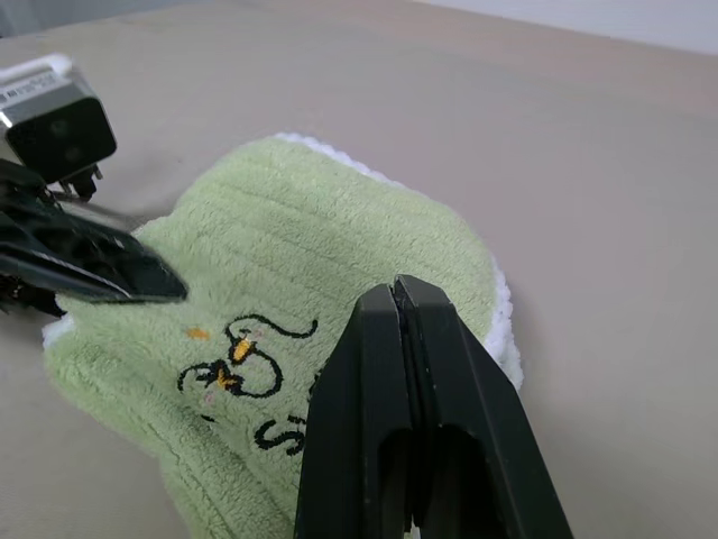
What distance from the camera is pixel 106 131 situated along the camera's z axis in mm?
198

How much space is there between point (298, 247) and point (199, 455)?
0.070 meters

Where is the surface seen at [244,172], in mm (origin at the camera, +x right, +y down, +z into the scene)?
(-42, -38, 171)

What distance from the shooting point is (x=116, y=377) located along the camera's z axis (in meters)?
0.121

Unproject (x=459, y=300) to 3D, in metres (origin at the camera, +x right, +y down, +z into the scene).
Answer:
(0.033, 0.010, 0.138)

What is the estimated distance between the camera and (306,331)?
130 mm

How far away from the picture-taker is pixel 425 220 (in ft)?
0.506

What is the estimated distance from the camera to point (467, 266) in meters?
0.145

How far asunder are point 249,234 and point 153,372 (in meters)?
0.055

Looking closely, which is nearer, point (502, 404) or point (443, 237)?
point (502, 404)

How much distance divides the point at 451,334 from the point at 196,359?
3.14 inches

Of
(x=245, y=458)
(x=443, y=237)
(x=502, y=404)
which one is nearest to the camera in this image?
(x=502, y=404)

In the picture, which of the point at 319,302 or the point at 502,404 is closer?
the point at 502,404

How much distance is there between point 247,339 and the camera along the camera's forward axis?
0.127 metres

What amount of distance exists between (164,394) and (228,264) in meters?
0.047

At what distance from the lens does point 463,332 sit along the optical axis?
0.233 feet

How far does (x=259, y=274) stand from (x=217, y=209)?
35mm

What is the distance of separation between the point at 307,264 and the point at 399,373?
85 millimetres

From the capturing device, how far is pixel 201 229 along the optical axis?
156mm

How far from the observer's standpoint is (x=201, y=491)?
100mm

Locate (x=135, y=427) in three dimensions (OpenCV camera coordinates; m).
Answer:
(-0.057, 0.041, 0.114)

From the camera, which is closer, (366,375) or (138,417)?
(366,375)

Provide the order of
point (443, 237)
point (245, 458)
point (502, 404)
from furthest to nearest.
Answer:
point (443, 237)
point (245, 458)
point (502, 404)
